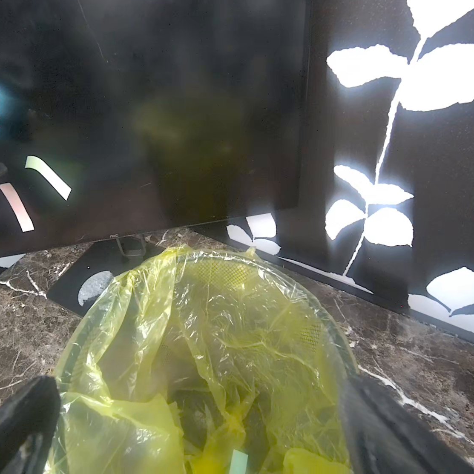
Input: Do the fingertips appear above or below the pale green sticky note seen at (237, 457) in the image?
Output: above
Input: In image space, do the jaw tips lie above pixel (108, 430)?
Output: yes
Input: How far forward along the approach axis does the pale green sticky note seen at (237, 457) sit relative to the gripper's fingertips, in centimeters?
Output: 13.9
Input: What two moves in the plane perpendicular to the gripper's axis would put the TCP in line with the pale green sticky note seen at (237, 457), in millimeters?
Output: 52 right, then 312 down
